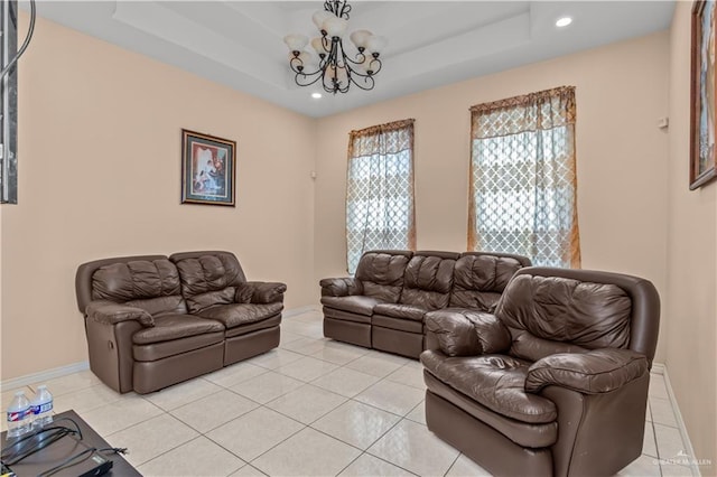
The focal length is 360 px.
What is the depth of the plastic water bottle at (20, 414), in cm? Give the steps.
Edges: (18, 391), (18, 437)
Physical span ≈ 19.3 cm
Apparent span = 437 - 391 = 46 px
Depth = focal length * physical span / apparent span = 360 * 19.3 / 46 = 151.0 cm
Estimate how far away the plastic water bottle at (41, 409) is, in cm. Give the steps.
Edges: (41, 385), (42, 427)
Physical span ≈ 18.1 cm
Apparent span = sqrt((42 - 41)^2 + (427 - 385)^2) = 42 px
Depth = focal length * physical span / apparent span = 360 * 18.1 / 42 = 155.1 cm
